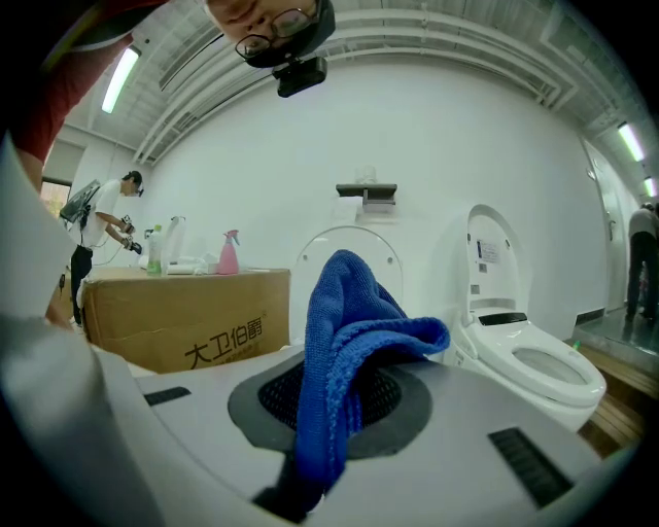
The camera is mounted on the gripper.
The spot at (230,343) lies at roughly 17.8 inches from the camera.
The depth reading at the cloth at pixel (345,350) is 3.0 inches.
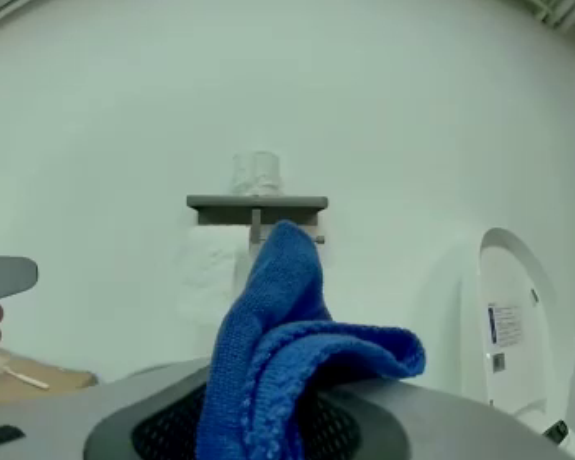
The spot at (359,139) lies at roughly 26.1 inches from the camera.
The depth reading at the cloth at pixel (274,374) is 2.9 inches.
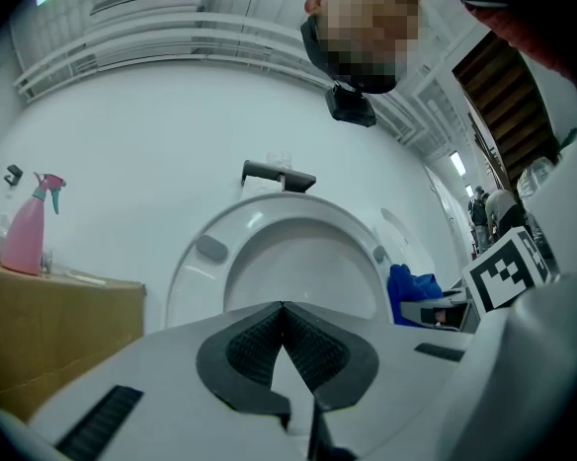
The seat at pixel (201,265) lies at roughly 6.0 inches from the camera.
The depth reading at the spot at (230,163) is 22.8 inches.
